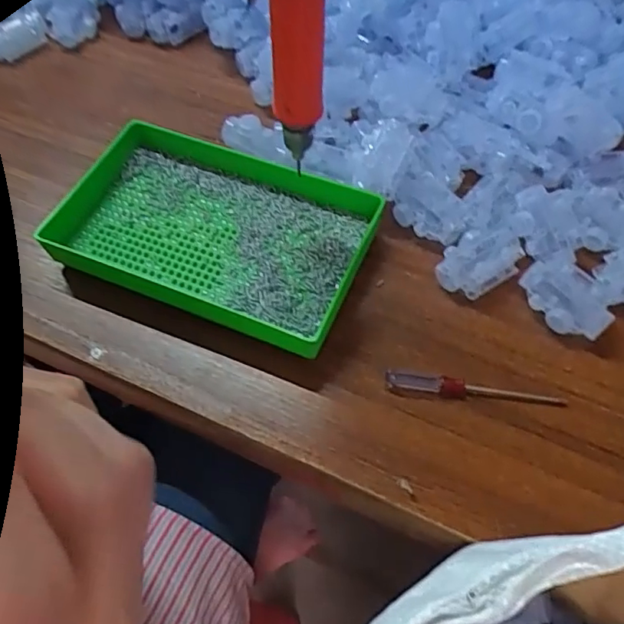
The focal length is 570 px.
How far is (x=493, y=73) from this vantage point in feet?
1.778

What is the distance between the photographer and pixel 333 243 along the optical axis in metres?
0.467

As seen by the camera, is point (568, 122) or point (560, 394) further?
point (568, 122)

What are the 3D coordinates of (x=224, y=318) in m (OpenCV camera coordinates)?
(-0.064, 0.005, 0.421)

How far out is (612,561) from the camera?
0.238 m

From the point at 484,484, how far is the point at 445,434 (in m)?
0.041

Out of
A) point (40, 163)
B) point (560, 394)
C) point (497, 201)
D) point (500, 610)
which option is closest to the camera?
point (500, 610)

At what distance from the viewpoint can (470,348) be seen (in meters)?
0.434

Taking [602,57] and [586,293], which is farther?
[602,57]

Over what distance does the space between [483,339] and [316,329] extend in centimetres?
13.0

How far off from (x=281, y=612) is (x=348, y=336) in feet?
2.221

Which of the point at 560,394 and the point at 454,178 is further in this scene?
the point at 454,178

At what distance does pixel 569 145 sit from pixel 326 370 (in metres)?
0.290

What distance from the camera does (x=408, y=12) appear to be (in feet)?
1.801

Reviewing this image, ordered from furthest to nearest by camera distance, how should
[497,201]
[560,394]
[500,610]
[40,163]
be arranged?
[40,163] → [497,201] → [560,394] → [500,610]

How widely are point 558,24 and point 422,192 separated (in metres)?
0.204

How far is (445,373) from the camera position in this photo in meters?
0.423

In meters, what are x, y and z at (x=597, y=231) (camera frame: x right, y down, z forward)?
(0.233, -0.065, 0.466)

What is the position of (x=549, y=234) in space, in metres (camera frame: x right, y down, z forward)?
(0.190, -0.062, 0.459)

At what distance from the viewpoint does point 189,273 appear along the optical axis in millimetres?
456

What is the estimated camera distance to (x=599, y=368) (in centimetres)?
42.5

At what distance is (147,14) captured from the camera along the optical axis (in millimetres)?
599

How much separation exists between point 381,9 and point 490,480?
43.7 centimetres
